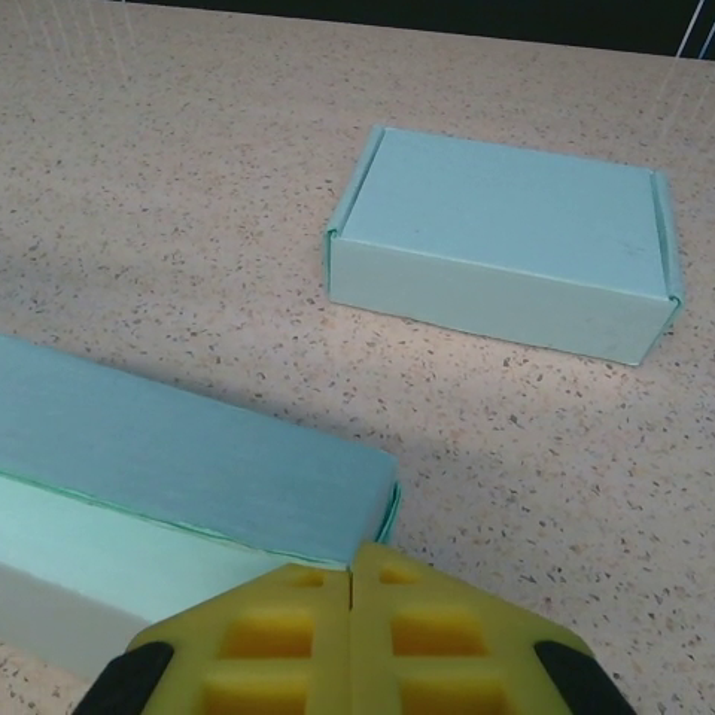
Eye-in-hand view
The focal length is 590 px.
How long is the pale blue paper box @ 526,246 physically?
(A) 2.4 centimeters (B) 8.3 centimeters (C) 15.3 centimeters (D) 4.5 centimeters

C

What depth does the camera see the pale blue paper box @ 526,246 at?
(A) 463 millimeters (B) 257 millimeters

B

